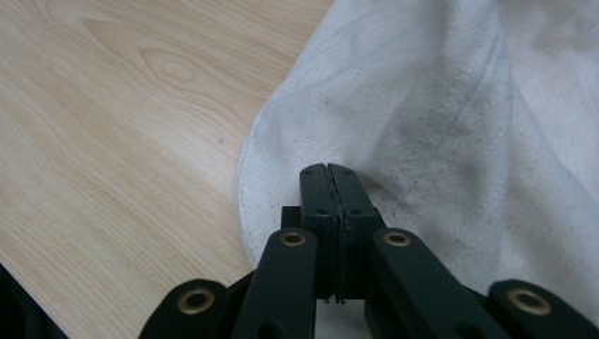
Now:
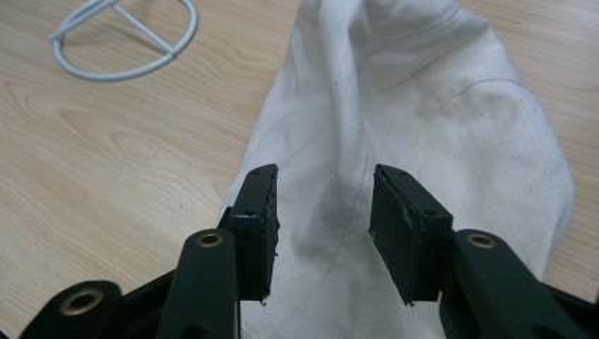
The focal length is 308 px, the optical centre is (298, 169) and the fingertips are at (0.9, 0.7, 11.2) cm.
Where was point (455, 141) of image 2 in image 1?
[589, 87]
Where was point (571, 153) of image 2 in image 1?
out of view
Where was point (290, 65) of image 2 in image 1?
out of view
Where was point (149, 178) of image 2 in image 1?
[183, 104]
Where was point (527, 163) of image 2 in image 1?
out of view
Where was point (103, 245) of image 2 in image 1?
[125, 178]
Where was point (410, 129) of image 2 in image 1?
[519, 65]
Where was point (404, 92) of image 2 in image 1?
[524, 11]
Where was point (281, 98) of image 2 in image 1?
[350, 5]
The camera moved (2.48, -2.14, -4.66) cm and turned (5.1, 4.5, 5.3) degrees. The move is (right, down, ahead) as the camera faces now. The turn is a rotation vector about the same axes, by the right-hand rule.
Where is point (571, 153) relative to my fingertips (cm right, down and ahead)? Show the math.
Match in image 1: out of view, so can't triangulate
Depth by eye ~ 22.0 cm
Right of the camera ~ 19.7 cm
Down from the camera ~ -1.2 cm
Offset = (right, down, depth) - fingertips = (19.7, -1.2, 22.0) - (0.9, 0.7, 11.2) = (18.8, -1.9, 10.8) cm
Would closing now pinch that exact spot? no
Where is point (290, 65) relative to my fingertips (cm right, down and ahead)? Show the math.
Match in image 1: out of view, so can't triangulate
Depth by eye ~ 23.3 cm
Right of the camera = (x - centre x) * depth / focal length = (290 - 298) * 23.3 / 308 = -0.6 cm
Down from the camera = (y - centre y) * depth / focal length = (65 - 169) * 23.3 / 308 = -7.9 cm
Offset = (right, down, depth) - fingertips = (-0.6, -7.9, 23.3) - (0.9, 0.7, 11.2) = (-1.5, -8.6, 12.1) cm
Would closing now pinch that exact spot? no
